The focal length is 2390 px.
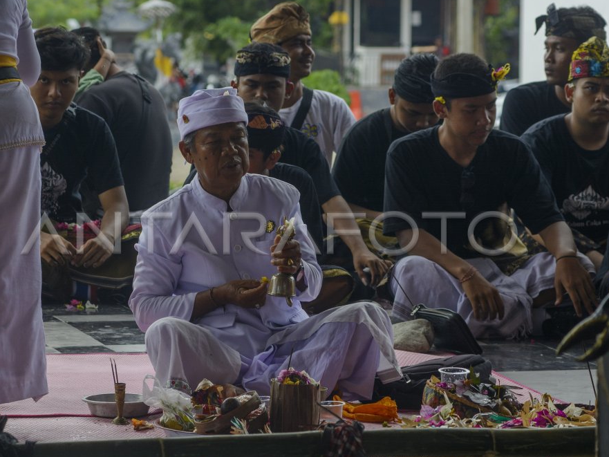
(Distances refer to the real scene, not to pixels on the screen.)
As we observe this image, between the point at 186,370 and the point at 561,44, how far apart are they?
21.7ft

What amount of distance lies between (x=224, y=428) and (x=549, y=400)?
105cm

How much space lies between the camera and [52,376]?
33.4 ft

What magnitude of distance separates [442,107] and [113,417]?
3919 mm

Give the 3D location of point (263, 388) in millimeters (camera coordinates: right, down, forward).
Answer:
(-150, 591, 8794)

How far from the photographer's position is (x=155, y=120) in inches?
604

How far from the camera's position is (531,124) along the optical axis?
49.6 ft

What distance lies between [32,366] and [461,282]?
409 centimetres

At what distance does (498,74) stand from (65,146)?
9.05 feet

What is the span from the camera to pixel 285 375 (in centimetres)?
783

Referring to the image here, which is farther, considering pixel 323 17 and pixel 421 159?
pixel 323 17

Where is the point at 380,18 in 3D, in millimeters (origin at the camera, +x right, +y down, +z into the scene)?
(2204, -6091, 69241)

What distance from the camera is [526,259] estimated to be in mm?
12855

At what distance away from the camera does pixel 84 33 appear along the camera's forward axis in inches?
600

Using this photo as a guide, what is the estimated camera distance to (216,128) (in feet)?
28.7

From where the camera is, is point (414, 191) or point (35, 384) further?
point (414, 191)

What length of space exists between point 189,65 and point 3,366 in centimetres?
6844

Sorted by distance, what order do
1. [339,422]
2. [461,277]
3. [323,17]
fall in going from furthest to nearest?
[323,17] > [461,277] > [339,422]

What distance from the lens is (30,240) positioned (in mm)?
8089

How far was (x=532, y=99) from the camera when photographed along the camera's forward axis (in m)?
15.2

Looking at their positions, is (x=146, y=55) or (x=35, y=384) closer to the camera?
(x=35, y=384)

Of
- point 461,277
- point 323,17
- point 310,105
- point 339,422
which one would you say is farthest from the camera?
point 323,17

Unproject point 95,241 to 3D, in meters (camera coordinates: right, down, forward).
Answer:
(-1.18, 0.07, 13.40)
